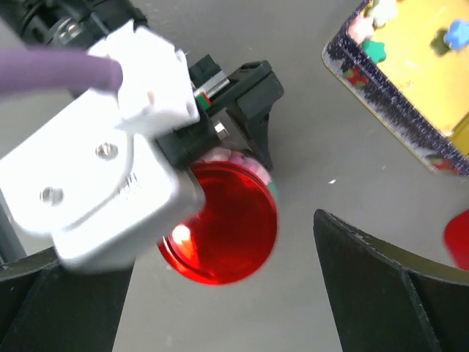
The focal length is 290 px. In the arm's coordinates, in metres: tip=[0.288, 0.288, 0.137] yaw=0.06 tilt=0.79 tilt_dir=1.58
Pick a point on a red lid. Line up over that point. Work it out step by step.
Red lid: pixel (220, 246)
Going straight down, the gripper lands at: (227, 217)
Error right in the picture ≈ -0.003 m
Error up in the picture ≈ -0.014 m
Picture right, in the arm's axes = (cos(yaw), sin(yaw)) = (cos(0.06), sin(0.06)) = (0.998, 0.060)
Picture up, in the arm's axes = (-sin(yaw), cos(yaw)) = (-0.060, 0.998)
Move = error right × picture right + error up × picture up = -0.003 × (0.998, 0.060) + (-0.014) × (-0.060, 0.998) = (-0.002, -0.014) m
Target = tip + move = (0.288, 0.288) + (-0.002, -0.014) = (0.286, 0.274) m
Distance to move = √((-0.002)² + (-0.014)²) = 0.014 m
Lined up before the move (within 0.02 m)? 0.014 < 0.02, so yes
